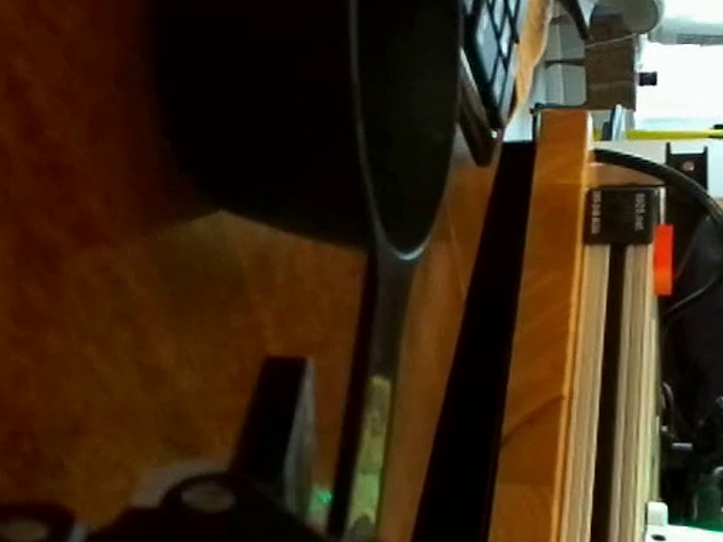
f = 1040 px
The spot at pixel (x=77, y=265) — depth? 6.4 inches
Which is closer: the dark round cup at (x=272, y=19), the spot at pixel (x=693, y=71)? The dark round cup at (x=272, y=19)
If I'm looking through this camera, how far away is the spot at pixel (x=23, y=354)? 5.9 inches
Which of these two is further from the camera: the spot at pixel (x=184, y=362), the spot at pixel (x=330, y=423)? The spot at pixel (x=330, y=423)
